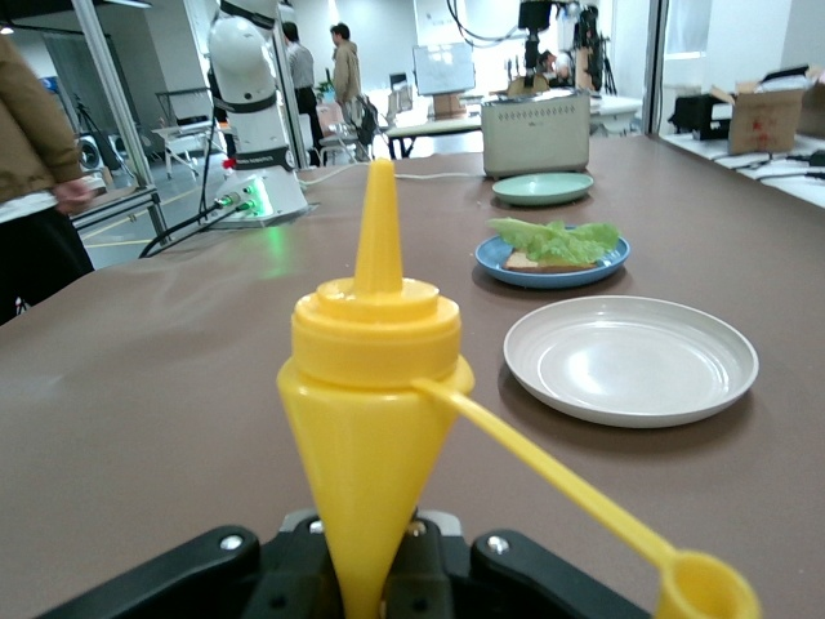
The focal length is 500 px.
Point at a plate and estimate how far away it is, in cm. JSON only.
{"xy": [625, 361], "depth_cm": 43.7}
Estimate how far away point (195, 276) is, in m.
0.805
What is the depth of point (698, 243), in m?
0.692
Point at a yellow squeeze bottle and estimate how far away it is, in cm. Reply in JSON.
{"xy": [374, 332], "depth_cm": 10.2}
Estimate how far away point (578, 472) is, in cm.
33.4
